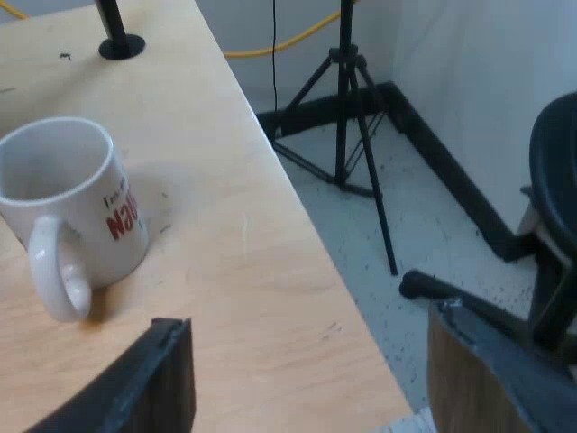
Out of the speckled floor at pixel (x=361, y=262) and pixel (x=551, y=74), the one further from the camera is the speckled floor at pixel (x=361, y=262).
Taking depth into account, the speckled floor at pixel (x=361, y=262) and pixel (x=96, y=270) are 0.860 m apart.
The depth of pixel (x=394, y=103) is 1.517 m.
